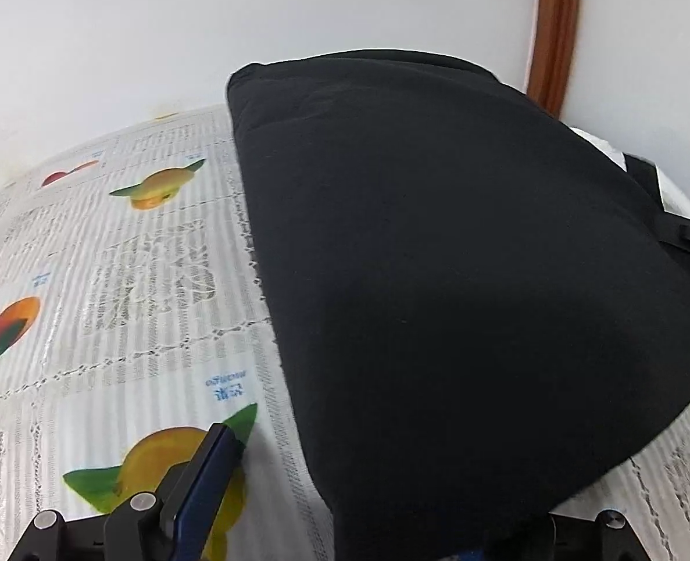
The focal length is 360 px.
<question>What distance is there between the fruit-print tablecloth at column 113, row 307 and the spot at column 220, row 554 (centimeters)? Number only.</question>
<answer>13.7</answer>
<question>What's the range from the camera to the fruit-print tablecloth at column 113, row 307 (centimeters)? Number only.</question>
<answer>16.1</answer>
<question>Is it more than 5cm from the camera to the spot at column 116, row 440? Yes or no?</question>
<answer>yes</answer>
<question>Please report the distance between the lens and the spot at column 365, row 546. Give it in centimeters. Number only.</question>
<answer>6.6</answer>
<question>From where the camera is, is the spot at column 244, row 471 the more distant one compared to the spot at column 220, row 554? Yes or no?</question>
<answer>yes</answer>
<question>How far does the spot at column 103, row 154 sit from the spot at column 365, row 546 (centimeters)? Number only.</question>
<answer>43.3</answer>
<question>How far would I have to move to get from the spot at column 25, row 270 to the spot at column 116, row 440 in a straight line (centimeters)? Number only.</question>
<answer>18.0</answer>
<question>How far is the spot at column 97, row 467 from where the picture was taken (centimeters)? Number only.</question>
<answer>10.0</answer>
